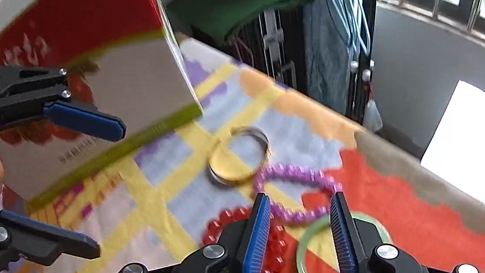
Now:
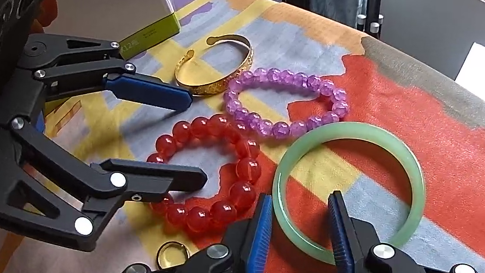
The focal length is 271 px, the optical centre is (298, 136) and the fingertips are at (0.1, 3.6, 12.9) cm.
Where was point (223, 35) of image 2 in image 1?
[243, 126]
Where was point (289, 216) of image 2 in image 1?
out of view
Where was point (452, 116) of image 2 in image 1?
[420, 197]
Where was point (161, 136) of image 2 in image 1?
[210, 221]
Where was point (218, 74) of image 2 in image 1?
[245, 166]
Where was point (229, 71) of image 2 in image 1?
[253, 164]
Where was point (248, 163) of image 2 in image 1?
[279, 242]
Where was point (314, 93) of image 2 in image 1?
[319, 185]
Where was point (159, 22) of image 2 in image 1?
[185, 108]
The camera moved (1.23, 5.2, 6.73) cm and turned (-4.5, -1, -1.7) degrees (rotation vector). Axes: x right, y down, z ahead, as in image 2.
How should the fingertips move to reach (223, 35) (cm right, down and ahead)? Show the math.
Same point in image 1: (243, 126)
Lens distortion: too large to triangulate
Estimated depth: about 20.9 cm
Right of the camera: about -6.3 cm
Down from the camera: about -8.4 cm
Offset = (right, down, depth) - fingertips = (-6.3, -8.4, 20.9) - (0.1, 3.6, 12.9) = (-6.4, -12.0, 8.0) cm
Between the fingers? no
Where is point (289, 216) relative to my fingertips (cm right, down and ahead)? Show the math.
Same point in image 1: out of view, so can't triangulate
Estimated depth: about 12.5 cm
Right of the camera = (x - centre x) * depth / focal length = (289 - 298) * 12.5 / 271 = -0.4 cm
Down from the camera = (y - centre y) * depth / focal length = (216 - 136) * 12.5 / 271 = 3.7 cm
Offset = (right, down, depth) - fingertips = (-0.4, 3.7, 12.5) - (0.1, 3.6, 12.9) = (-0.5, 0.1, -0.4) cm
Between the fingers? yes
